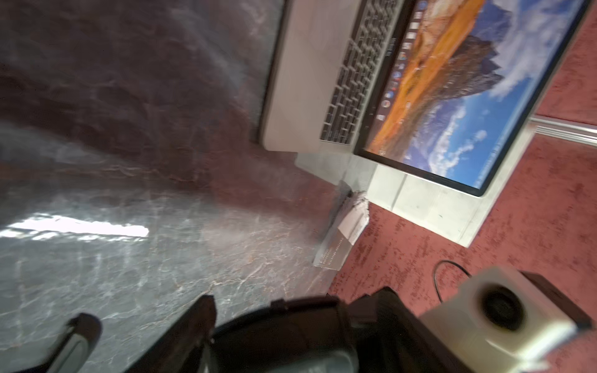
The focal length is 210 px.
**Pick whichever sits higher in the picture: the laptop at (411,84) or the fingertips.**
the laptop at (411,84)

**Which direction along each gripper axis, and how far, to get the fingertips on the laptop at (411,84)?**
right 168 millimeters / up 73 millimeters / forward 271 millimeters

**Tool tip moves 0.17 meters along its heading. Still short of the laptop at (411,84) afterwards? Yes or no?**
yes

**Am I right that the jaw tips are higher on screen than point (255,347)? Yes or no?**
yes

